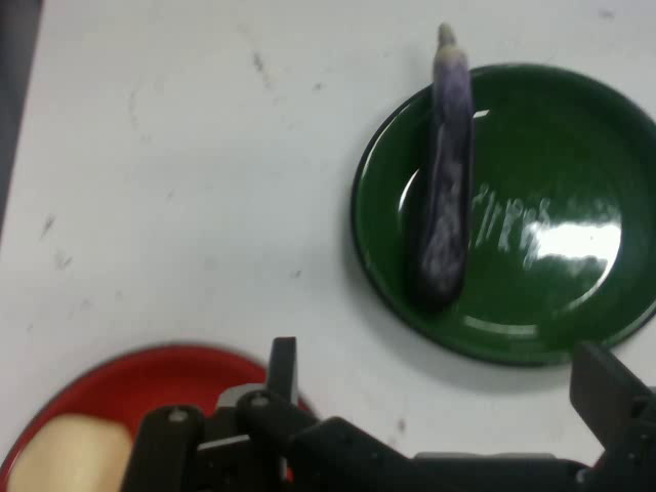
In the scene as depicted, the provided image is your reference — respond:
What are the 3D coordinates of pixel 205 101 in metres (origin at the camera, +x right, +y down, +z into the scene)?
(-0.105, -0.122, 0.531)

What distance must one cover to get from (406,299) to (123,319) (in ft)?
0.700

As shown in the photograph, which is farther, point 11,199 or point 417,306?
point 11,199

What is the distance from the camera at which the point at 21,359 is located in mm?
471

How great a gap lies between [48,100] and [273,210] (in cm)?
24.1

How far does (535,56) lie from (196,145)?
0.925 feet

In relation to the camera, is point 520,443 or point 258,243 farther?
point 258,243

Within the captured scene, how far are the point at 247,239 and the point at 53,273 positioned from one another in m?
0.157

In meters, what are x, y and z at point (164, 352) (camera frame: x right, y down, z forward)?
(-0.114, 0.075, 0.433)

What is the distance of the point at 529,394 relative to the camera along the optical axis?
0.405 m

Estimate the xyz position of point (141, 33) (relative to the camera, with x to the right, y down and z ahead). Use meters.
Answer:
(-0.170, -0.193, 0.569)

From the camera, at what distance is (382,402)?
0.418 meters

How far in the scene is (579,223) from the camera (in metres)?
0.437

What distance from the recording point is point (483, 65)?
49.9 centimetres

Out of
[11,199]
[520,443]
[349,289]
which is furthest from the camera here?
[11,199]

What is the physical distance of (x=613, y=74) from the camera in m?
0.479

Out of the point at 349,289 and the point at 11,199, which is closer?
the point at 349,289

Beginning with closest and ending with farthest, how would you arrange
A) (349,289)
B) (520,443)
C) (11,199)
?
(520,443) → (349,289) → (11,199)

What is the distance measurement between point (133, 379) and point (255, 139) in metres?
0.210

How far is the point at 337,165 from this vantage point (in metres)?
0.488

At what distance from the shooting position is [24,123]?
552 millimetres

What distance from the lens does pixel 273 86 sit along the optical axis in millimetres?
525

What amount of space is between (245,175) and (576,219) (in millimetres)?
251
